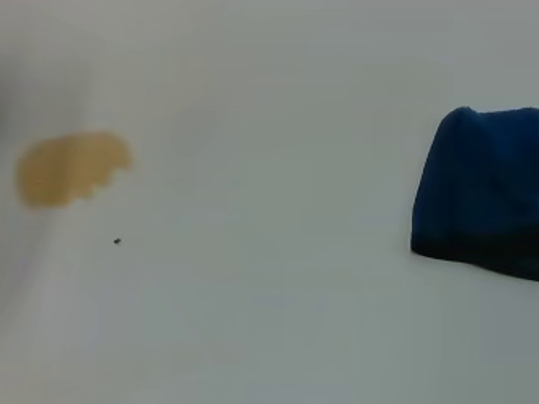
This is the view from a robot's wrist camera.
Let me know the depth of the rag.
Approx. 60 centimetres
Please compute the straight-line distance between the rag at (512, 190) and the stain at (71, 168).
Approx. 28 centimetres
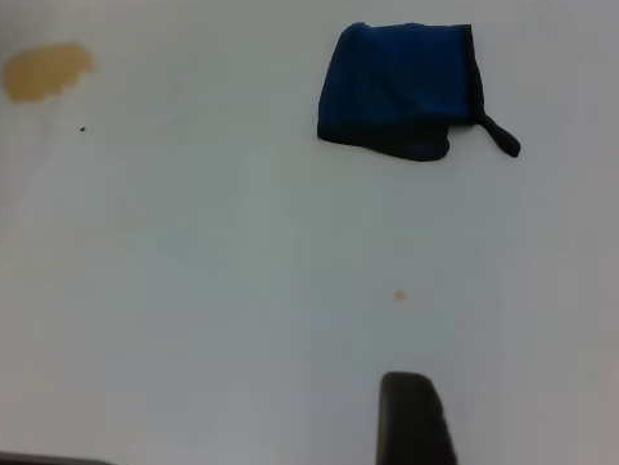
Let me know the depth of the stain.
Approx. 62 centimetres
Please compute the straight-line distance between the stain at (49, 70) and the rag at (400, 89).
Approx. 28 centimetres
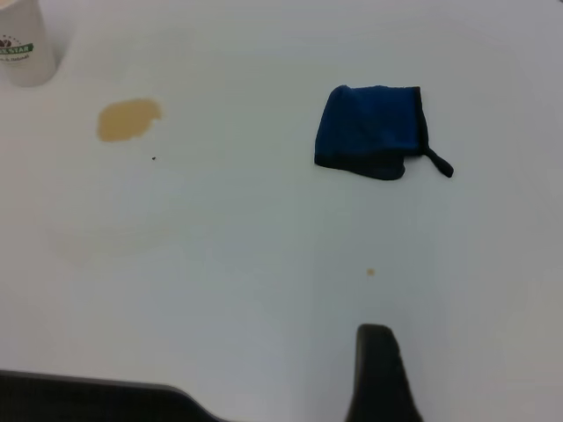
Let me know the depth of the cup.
Approx. 60 centimetres
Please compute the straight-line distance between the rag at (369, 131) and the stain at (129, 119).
Approx. 28 centimetres
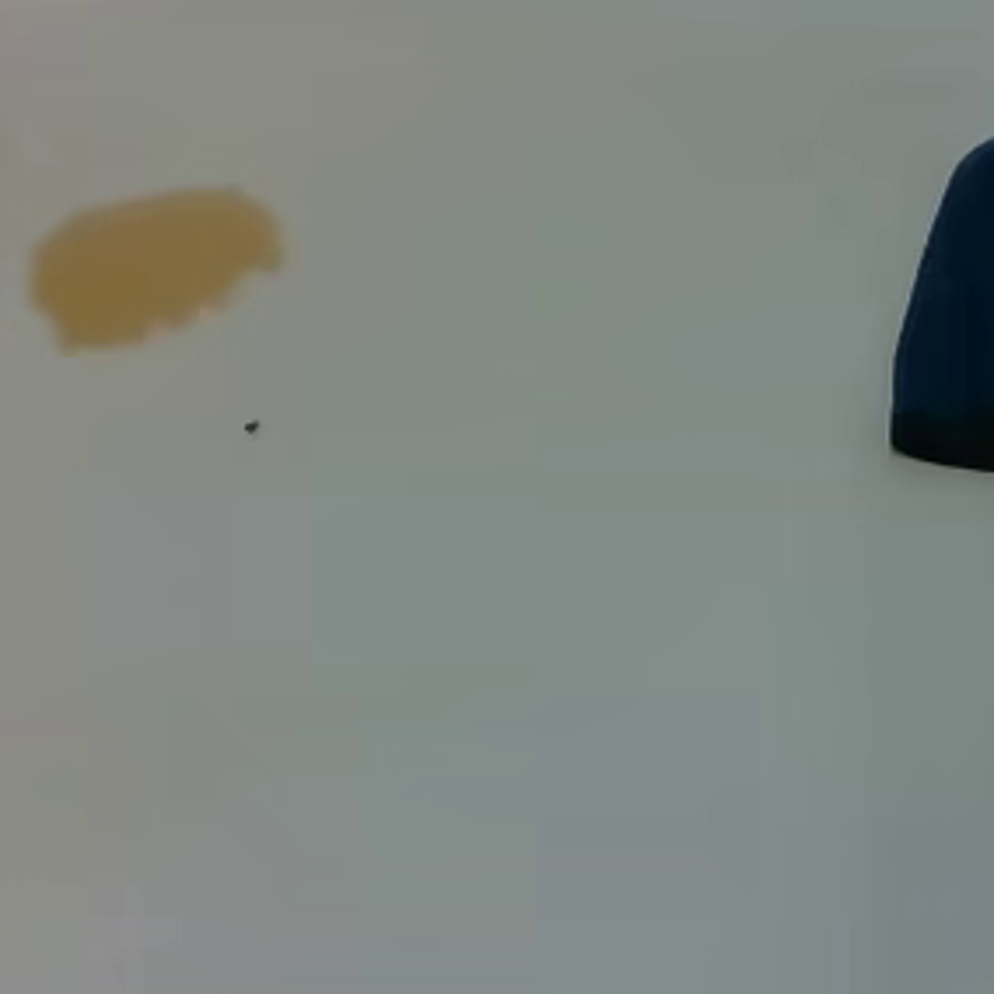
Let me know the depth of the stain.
Approx. 62 centimetres
